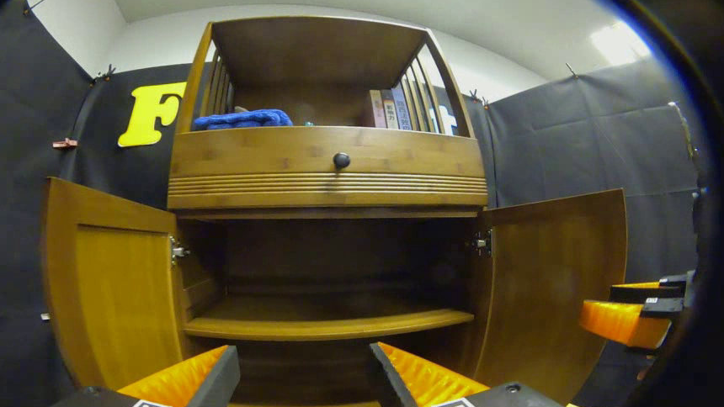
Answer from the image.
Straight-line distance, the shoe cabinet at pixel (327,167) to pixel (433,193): 185 mm.
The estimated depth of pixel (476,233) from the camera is 478 mm.
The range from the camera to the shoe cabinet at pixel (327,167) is 424 mm.
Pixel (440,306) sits 519 mm from the camera.
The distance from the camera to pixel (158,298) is 265 mm.
